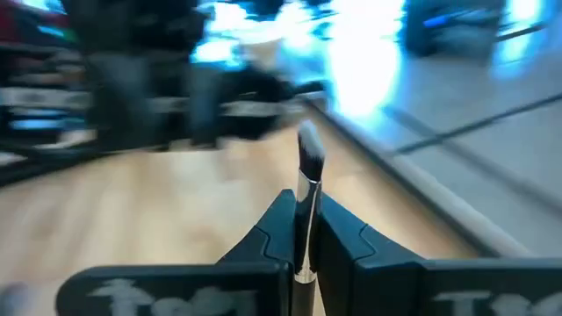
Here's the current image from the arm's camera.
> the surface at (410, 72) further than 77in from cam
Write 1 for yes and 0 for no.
1
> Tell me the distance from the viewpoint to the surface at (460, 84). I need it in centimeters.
243.4cm or so.
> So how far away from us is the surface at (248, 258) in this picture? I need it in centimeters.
Close to 5.9cm.
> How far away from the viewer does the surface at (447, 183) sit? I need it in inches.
Somewhere near 60.3in.
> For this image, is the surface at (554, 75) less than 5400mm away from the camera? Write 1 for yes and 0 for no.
1
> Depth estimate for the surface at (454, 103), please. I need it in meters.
The camera is 2.202m from the surface at (454, 103).
